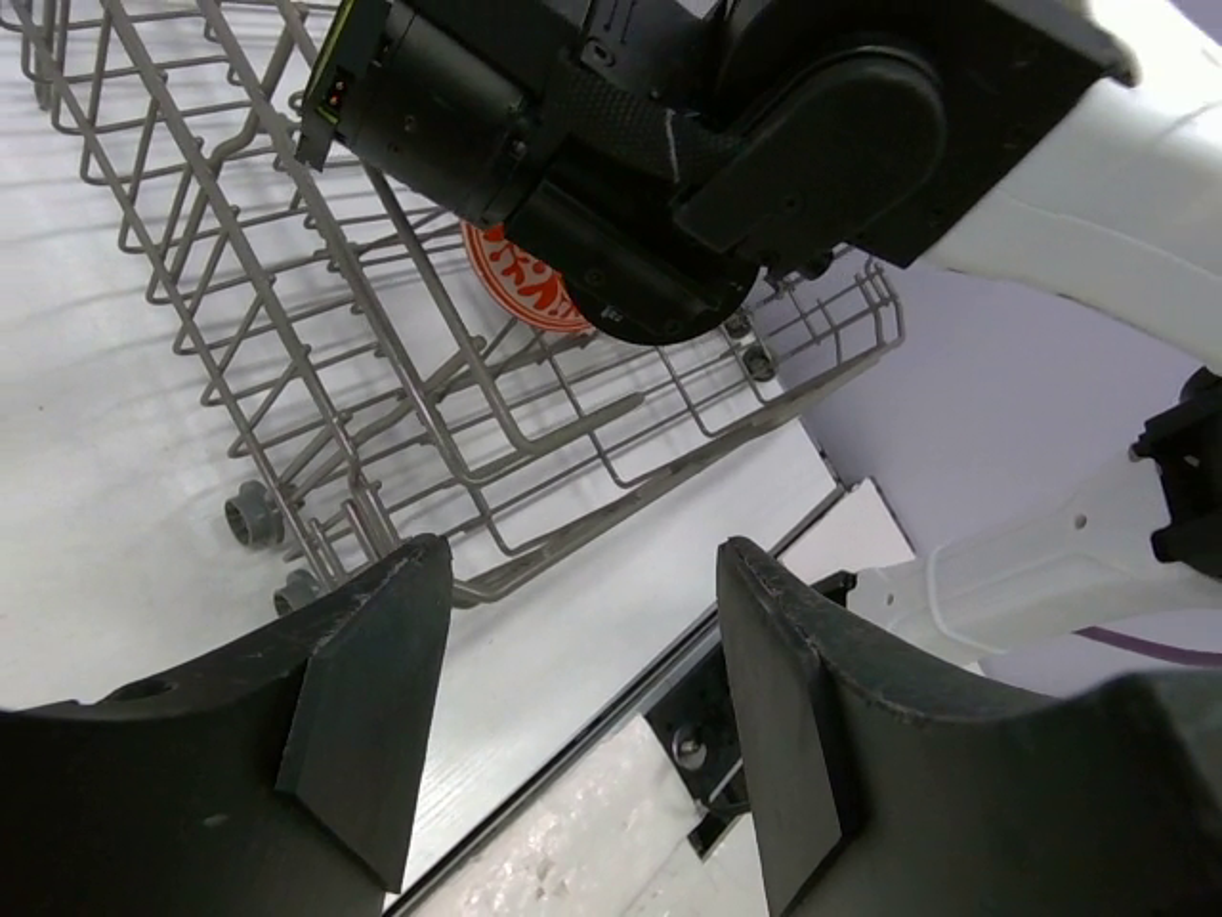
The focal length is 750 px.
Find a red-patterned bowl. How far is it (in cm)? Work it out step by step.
Position in the image: (520, 281)
Edges: (464, 238), (582, 331)
Apparent span = √((582 - 464)² + (331 - 238)²) = 150 px
Actual span ≈ 8.5 cm
Depth = focal length × actual span / apparent span = 750 × 8.5 / 150 = 42.5 cm
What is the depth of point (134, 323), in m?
0.393
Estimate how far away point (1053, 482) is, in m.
0.668
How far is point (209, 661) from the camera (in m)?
0.085
